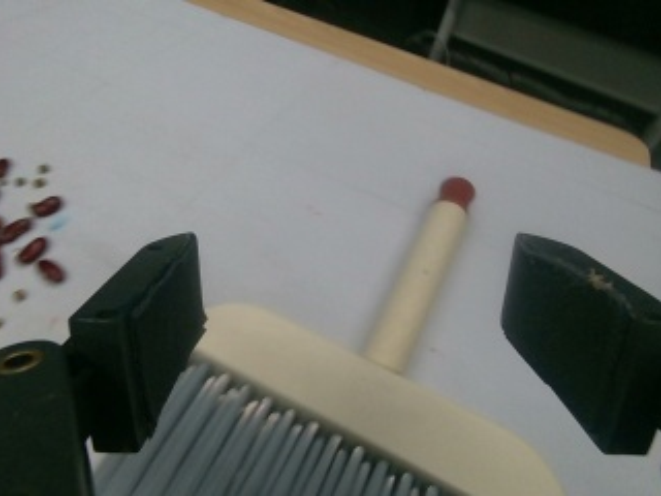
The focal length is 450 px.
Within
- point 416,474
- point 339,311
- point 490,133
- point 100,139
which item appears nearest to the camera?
point 416,474

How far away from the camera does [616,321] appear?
70 mm

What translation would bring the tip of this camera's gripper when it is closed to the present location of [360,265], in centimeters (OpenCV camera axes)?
(1.1, 0.3, 13.3)

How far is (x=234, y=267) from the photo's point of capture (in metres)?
0.231

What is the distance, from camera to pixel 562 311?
8.1 centimetres

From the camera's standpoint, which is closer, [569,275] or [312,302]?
[569,275]

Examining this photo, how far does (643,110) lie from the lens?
1.483 metres

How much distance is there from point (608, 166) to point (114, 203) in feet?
1.161

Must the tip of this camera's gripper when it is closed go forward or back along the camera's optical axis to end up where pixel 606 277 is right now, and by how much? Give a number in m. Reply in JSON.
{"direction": "back", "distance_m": 0.037}

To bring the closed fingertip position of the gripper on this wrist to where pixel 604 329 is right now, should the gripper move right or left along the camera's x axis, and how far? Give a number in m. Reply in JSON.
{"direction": "right", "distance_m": 0.038}

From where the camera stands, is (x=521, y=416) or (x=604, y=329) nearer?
(x=604, y=329)

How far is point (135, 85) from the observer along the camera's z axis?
320mm

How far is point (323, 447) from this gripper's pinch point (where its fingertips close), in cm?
8.6

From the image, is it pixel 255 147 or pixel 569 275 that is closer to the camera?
pixel 569 275

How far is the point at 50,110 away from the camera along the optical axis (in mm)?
287

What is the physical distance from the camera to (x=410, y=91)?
37.7cm

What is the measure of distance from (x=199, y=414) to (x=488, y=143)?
0.284 m

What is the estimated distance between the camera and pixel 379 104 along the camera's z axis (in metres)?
0.356

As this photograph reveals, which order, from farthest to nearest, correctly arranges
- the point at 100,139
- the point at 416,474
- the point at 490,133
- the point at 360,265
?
the point at 490,133, the point at 100,139, the point at 360,265, the point at 416,474

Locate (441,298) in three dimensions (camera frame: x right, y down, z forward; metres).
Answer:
(0.059, 0.027, 0.241)

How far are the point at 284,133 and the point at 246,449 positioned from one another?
21.4 cm

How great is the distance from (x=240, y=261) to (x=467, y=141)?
0.205 meters

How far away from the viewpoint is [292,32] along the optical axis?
0.447m

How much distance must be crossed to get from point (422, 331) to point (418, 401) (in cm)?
5.5

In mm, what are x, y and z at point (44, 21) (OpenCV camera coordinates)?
(-234, -185, 357)

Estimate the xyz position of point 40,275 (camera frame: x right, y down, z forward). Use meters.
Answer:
(-0.138, 0.013, 0.208)

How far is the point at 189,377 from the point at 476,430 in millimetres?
112
